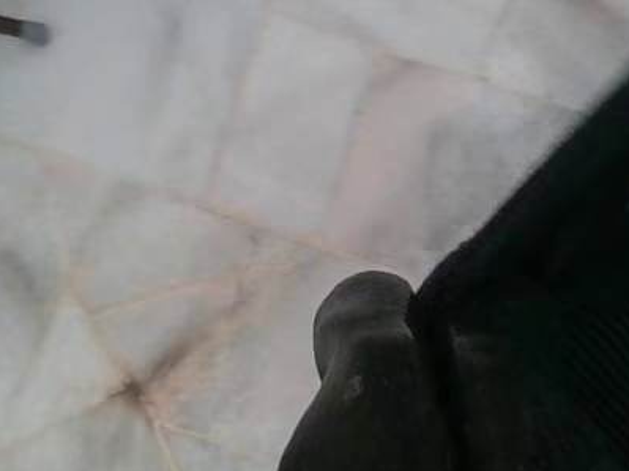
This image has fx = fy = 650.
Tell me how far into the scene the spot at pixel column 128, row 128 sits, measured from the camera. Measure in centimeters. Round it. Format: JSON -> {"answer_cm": 80}
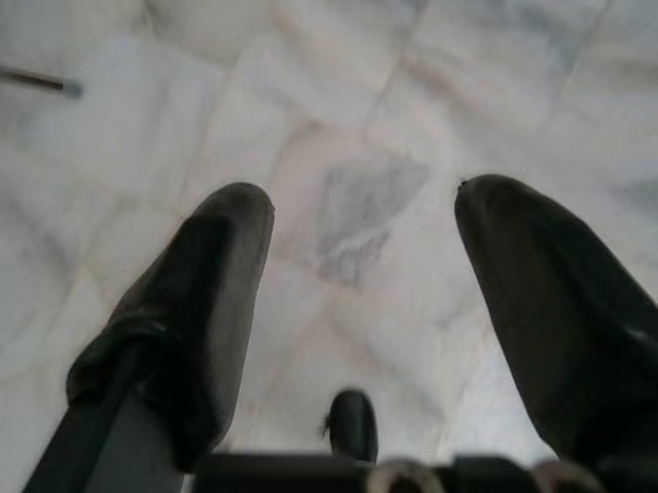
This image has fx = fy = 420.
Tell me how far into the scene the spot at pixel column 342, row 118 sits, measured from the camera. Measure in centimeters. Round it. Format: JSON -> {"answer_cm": 73}
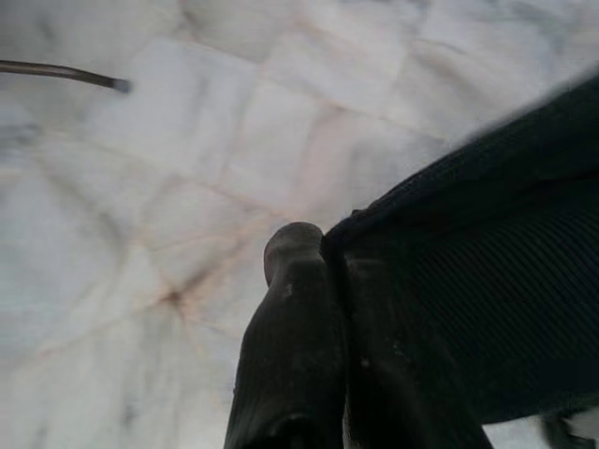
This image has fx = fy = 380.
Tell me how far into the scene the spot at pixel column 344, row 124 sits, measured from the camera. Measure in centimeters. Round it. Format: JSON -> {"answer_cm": 77}
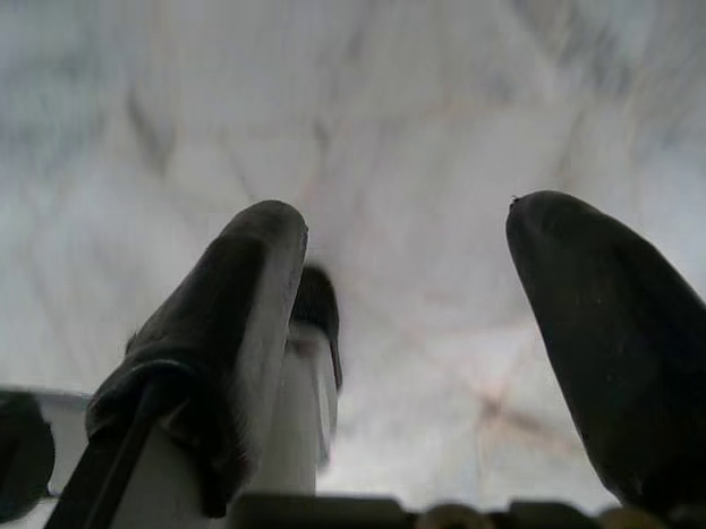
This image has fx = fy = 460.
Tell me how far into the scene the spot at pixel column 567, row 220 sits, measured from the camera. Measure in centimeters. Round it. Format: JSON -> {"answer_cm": 8}
